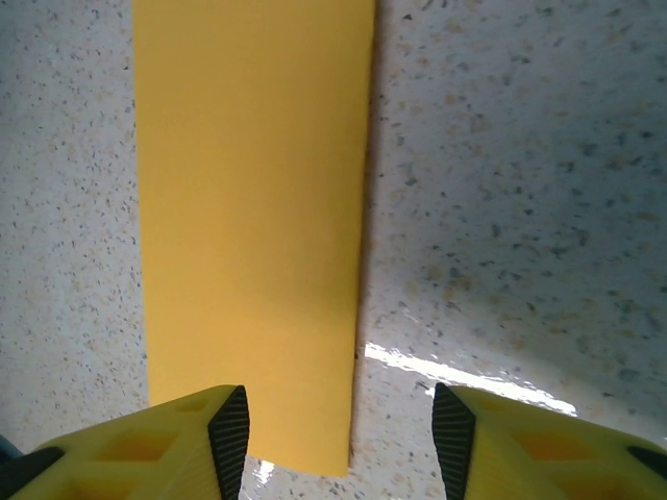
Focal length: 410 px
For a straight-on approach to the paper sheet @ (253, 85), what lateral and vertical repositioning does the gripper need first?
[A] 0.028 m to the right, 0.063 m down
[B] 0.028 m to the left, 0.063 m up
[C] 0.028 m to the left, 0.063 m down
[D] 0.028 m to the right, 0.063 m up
B
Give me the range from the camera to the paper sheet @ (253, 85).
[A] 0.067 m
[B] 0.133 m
B
